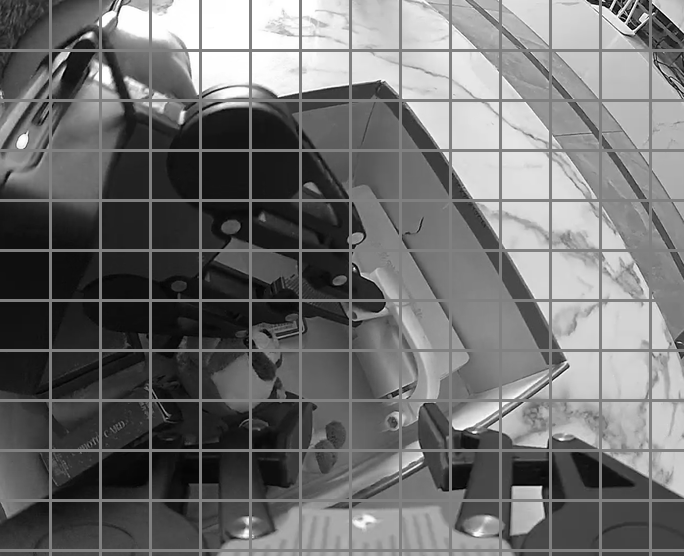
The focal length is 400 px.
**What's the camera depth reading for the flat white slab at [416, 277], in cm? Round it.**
Maybe 29 centimeters.

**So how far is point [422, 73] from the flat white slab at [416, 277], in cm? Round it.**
~31 centimeters

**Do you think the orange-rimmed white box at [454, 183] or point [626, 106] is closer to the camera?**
The orange-rimmed white box at [454, 183] is nearer.

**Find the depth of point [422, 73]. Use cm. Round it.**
The depth is 46 centimeters.

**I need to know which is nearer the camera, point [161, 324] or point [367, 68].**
point [161, 324]

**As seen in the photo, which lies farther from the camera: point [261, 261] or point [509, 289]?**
I think point [261, 261].

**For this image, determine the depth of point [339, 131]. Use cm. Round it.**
Approximately 29 centimeters.

